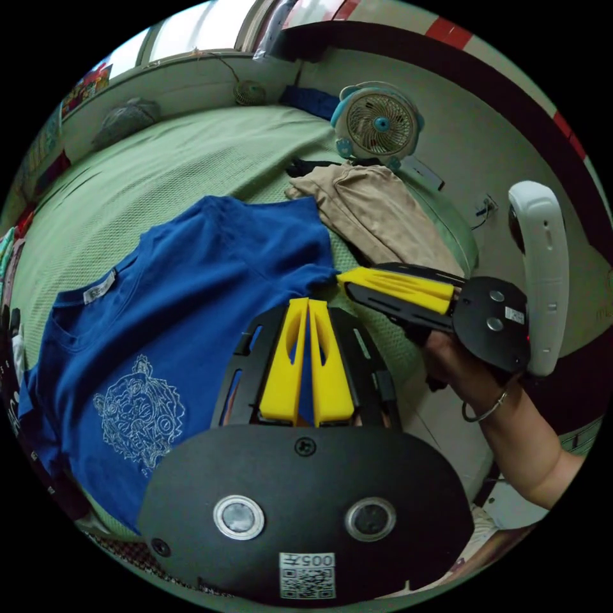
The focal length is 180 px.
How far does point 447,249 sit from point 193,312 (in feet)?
1.75

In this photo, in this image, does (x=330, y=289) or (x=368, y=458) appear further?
(x=330, y=289)

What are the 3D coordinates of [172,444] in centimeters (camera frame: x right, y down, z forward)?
(-14.0, 13.7, 12.1)

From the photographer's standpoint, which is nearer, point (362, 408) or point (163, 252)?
point (362, 408)

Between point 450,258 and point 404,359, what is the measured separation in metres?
0.30

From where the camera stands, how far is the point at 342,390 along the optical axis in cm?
7.1

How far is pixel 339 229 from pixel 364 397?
25.6 cm

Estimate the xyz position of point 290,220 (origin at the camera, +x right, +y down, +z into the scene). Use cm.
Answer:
(-2.6, -13.6, 24.9)

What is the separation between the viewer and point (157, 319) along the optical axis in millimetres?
160

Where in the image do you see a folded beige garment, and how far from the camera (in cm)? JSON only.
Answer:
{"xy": [377, 217], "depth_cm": 26.7}

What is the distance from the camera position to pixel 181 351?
0.16m

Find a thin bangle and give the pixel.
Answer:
(472, 419)

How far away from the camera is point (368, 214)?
0.26 m

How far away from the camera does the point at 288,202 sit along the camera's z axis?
262 millimetres

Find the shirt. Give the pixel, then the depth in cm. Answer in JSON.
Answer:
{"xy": [191, 287], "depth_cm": 18.2}

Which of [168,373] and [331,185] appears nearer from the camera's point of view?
[168,373]

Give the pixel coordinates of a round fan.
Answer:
(377, 121)

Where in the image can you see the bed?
(159, 166)

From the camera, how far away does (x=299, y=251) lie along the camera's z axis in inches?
9.10

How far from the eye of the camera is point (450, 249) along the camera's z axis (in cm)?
40.5

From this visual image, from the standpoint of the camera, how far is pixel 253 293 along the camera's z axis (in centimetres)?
20.3

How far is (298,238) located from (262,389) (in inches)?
8.36
